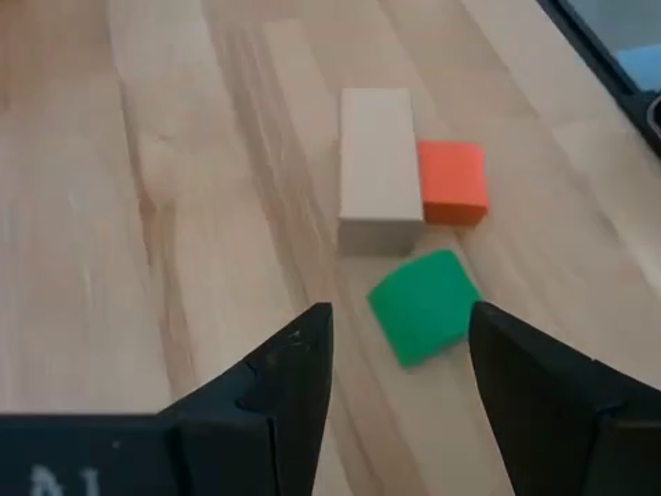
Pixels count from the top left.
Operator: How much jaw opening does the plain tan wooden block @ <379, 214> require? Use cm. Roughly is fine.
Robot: Measured across, the plain tan wooden block @ <379, 214> comes to 3 cm.
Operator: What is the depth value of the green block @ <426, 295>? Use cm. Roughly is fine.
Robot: The depth of the green block @ <426, 295> is 15 cm.
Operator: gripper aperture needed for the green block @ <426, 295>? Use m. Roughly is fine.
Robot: A gripper closing on the green block @ <426, 295> needs an opening of about 0.03 m.
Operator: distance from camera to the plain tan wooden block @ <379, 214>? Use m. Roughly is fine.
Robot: Along the camera's viewing axis, the plain tan wooden block @ <379, 214> is 0.15 m out.
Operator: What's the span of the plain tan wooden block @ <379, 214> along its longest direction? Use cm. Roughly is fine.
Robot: The estimated length of the plain tan wooden block @ <379, 214> is 6 cm.
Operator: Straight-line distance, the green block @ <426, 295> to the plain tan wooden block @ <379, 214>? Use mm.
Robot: The straight-line distance between the green block @ <426, 295> and the plain tan wooden block @ <379, 214> is 31 mm.
